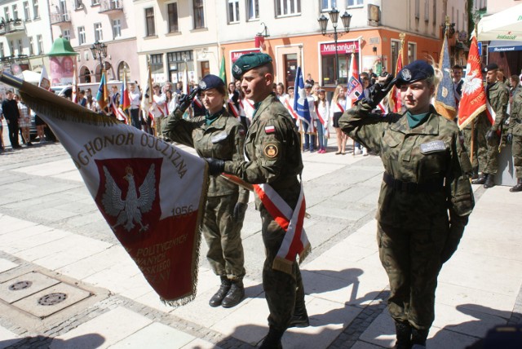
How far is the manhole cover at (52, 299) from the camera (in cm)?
463.3
